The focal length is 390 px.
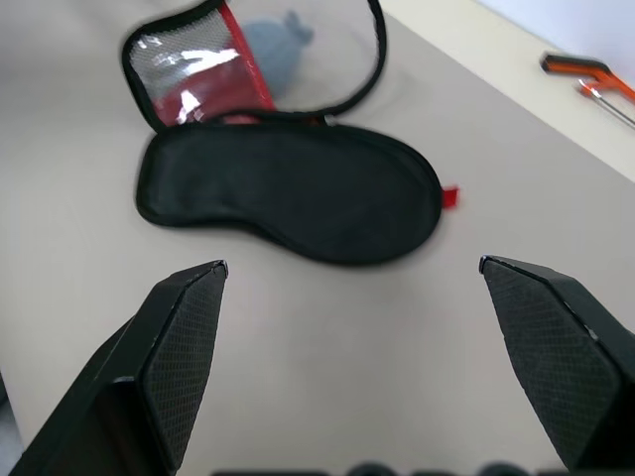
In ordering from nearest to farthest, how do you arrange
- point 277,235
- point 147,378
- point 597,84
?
1. point 147,378
2. point 277,235
3. point 597,84

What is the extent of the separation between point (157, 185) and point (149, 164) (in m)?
0.021

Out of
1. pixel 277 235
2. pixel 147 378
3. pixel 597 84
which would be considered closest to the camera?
pixel 147 378

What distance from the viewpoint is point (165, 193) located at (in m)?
0.257

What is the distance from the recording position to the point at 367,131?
29.3 centimetres

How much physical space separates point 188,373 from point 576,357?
0.070m

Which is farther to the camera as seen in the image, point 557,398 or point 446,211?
point 446,211

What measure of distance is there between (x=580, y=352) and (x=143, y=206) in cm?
24.7

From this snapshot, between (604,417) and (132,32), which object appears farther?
(132,32)

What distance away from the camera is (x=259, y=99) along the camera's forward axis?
0.301 m

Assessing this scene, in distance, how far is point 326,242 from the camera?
0.240m

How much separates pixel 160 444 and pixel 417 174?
247 millimetres

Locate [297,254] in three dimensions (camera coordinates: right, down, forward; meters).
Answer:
(-0.010, 0.010, 0.245)

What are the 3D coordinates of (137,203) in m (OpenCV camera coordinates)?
(-0.116, -0.023, 0.256)

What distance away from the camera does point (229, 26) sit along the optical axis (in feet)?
0.940

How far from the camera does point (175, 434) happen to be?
6.9cm

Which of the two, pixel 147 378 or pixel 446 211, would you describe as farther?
pixel 446 211

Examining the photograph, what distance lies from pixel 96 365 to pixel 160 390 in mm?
11

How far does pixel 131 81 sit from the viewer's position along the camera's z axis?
28.6 centimetres

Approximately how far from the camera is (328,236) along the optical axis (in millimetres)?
242

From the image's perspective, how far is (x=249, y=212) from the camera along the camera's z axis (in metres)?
0.249

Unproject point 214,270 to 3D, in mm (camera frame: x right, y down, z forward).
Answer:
(-24, 8, 96)

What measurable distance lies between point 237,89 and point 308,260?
0.493 ft
